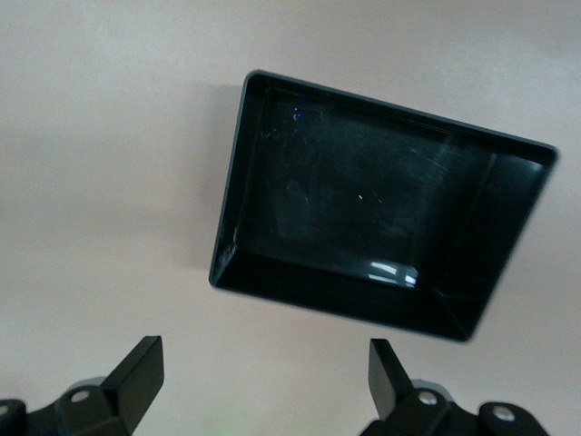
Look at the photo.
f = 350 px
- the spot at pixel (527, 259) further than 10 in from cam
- Yep.
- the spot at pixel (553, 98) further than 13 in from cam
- Yep.
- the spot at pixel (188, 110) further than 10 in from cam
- Yep.
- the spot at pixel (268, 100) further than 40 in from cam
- Nope.
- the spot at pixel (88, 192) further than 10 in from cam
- Yep.
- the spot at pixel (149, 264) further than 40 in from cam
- Nope.
